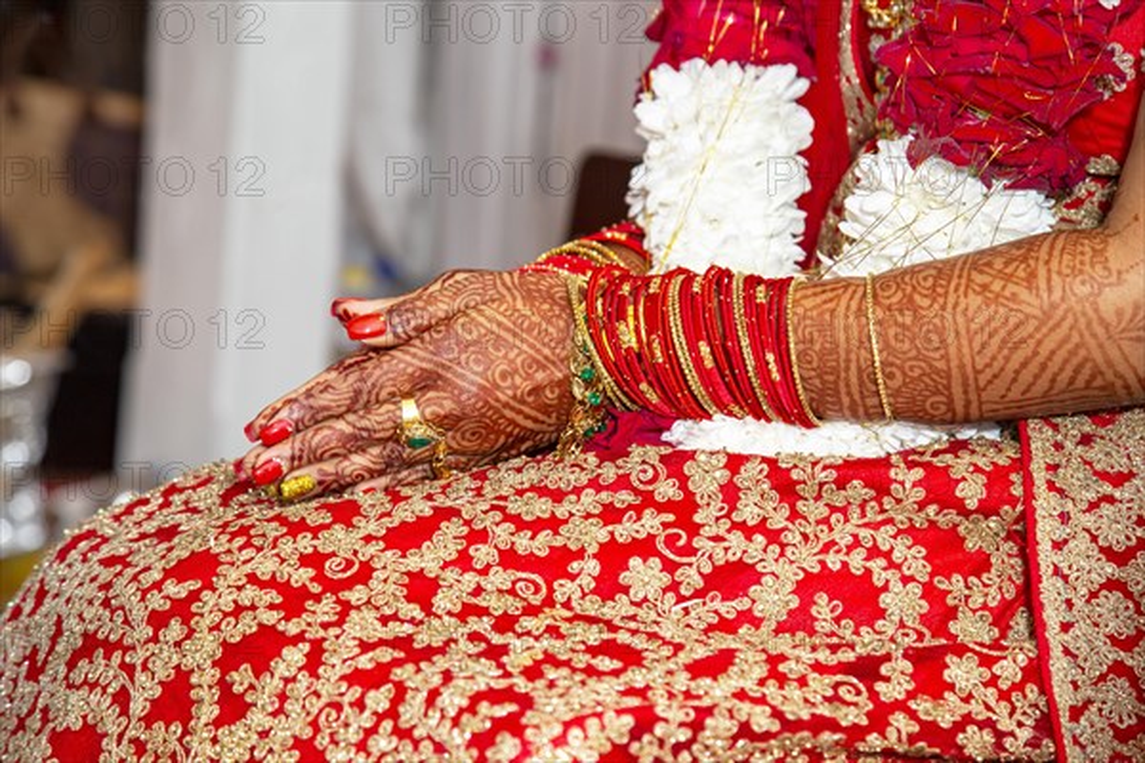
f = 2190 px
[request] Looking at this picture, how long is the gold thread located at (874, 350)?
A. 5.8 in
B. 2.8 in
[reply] B. 2.8 in
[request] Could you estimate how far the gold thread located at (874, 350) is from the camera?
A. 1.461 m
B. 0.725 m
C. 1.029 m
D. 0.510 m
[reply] C. 1.029 m
